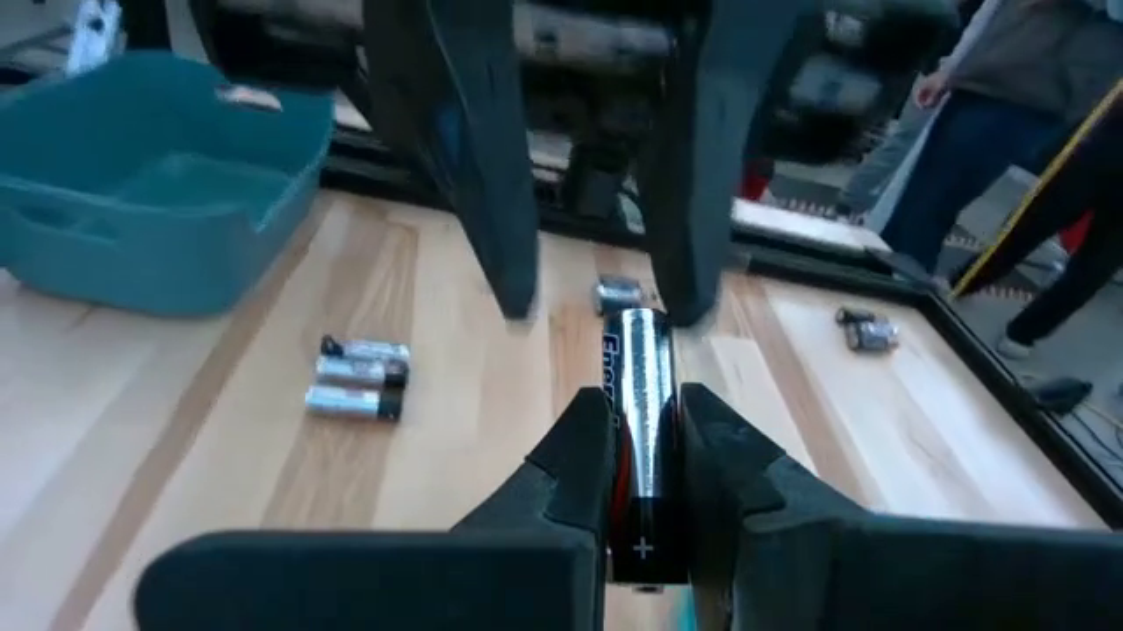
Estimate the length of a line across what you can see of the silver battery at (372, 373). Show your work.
Actual size ≈ 4.9 cm
Opposite edges: (316, 368), (406, 377)
Apparent size = sqrt((406 - 316)^2 + (377 - 368)^2) = 90 px
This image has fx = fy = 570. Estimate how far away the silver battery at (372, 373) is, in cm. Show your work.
Depth = focal length * actual size / apparent size = 570 * 4.9 / 90 = 31.0 cm
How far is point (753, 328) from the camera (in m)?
0.482
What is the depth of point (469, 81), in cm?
11.0
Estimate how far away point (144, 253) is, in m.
0.286
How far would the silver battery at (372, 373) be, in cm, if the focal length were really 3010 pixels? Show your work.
Depth = focal length * actual size / apparent size = 3010 * 4.9 / 90 = 163.9 cm
